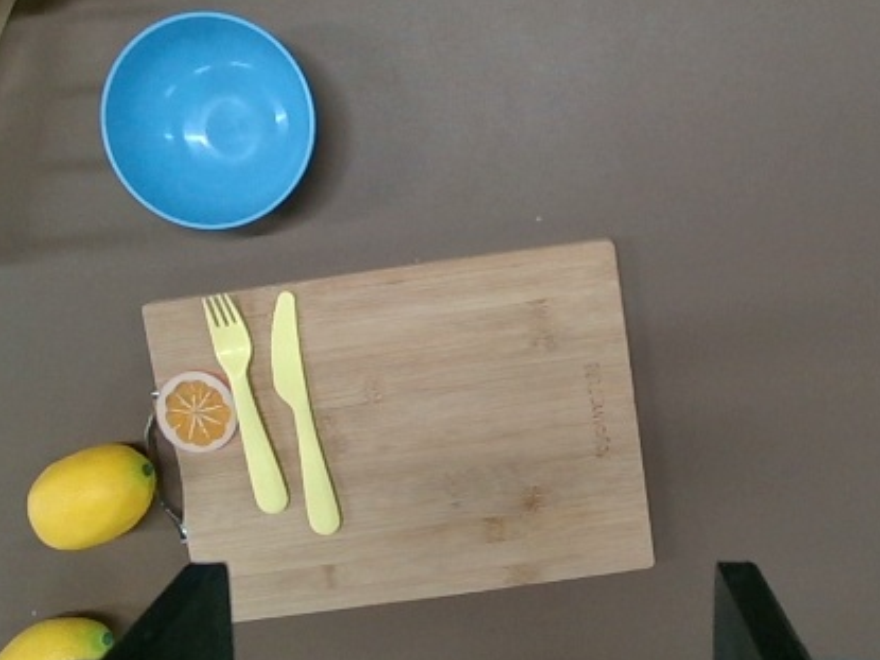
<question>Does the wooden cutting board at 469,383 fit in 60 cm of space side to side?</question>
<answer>Yes.</answer>
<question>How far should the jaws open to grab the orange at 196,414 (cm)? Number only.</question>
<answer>5.5</answer>
